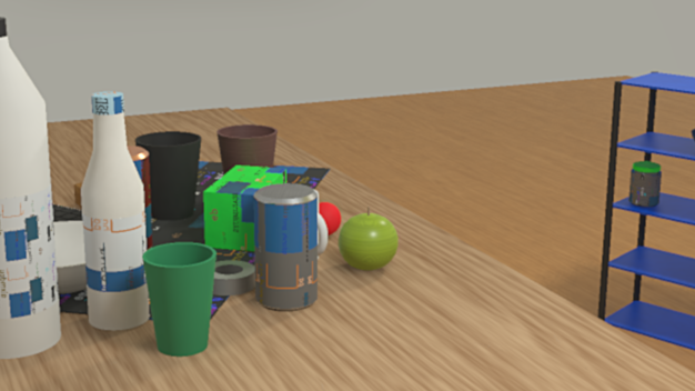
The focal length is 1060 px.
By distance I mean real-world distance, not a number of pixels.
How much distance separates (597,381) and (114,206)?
1.567 ft

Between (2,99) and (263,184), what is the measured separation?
0.423 metres

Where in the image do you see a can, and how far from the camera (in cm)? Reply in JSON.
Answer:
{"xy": [285, 247], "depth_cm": 107.5}

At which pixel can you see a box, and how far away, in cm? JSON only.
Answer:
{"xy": [235, 206], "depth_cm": 126.0}

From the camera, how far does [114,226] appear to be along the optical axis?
3.335ft

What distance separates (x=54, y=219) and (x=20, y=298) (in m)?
0.370

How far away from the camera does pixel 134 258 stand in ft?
3.400

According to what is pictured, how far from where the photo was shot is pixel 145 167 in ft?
4.061

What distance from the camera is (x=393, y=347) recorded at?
1018 mm

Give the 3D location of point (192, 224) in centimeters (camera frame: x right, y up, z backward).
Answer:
(-20.1, -3.8, -137.0)

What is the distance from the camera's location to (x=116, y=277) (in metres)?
1.031

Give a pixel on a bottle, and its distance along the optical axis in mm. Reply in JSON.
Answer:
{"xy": [2, 201], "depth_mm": 945}

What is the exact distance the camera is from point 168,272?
96.0 cm

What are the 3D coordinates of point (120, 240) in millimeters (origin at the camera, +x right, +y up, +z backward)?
(-220, -44, -1022)

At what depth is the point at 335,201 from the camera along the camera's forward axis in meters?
1.481

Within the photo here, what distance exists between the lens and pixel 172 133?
142.5 cm
